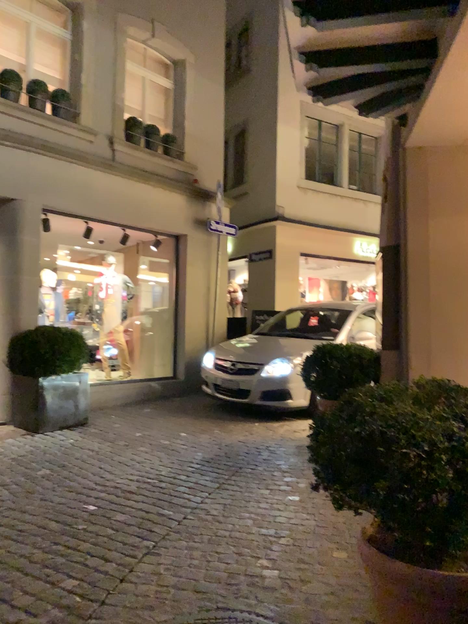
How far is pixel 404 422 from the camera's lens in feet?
5.53

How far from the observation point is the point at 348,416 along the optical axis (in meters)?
2.08

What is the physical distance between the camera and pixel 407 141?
4527 mm

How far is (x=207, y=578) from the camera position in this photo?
8.30 feet

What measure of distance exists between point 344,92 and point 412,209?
1352 millimetres

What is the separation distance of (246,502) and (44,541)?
1.31 m

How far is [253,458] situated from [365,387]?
110 inches

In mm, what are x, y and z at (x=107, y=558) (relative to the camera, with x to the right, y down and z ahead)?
(-661, 1329, 2715)

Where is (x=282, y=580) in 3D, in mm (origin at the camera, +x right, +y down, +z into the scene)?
(241, 1332, 2504)

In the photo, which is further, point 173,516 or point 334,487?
point 173,516

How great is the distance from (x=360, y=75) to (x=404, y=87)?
35 cm

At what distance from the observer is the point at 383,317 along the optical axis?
4.71 meters

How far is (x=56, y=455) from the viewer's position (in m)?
4.58

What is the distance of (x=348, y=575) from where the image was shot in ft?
8.32

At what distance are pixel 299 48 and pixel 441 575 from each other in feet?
10.0

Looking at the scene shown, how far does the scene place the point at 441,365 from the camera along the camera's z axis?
4.52 m

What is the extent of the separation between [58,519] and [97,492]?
49cm

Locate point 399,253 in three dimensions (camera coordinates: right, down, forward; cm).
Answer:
(151, -47, 467)

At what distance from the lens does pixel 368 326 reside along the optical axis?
4926 millimetres
